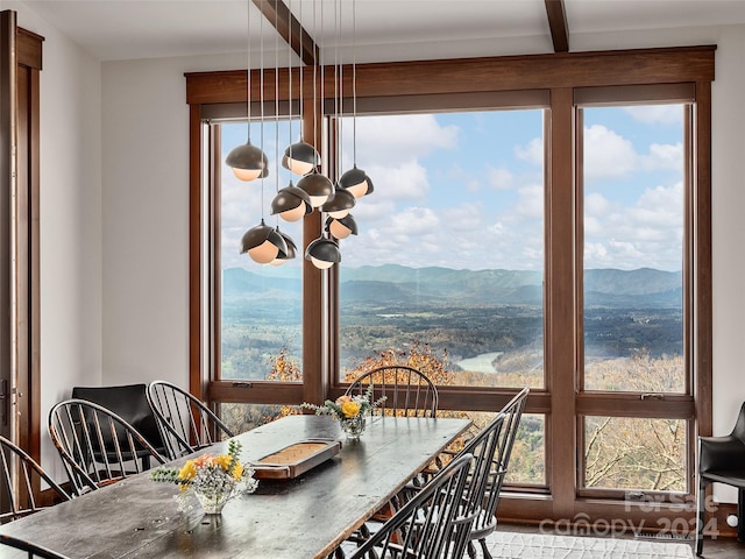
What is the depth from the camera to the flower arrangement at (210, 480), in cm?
250.6
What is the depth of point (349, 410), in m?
3.77
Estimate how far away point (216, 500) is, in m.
2.52
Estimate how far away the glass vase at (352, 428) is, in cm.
377.7
